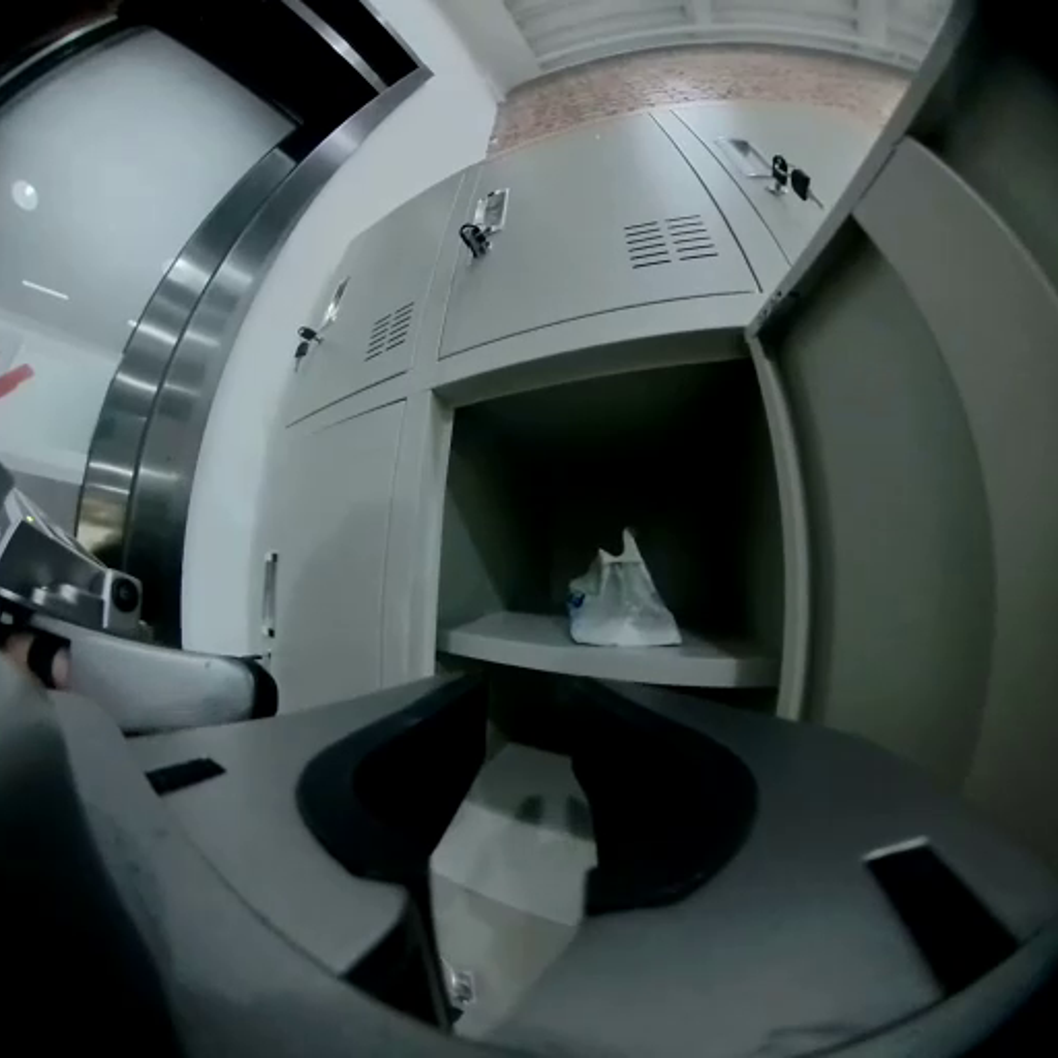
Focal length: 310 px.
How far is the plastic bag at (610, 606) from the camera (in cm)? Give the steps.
Real span ~ 7.7 cm
Edge pixels: (568, 627), (654, 586)
Span in the image = sqrt((654 - 568)**2 + (627 - 586)**2) = 95 px
Depth = focal length * real span / span in the image = 310 * 7.7 / 95 = 25.1 cm
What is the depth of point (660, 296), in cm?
18.1
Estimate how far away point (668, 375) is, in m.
0.221
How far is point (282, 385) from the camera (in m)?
0.409
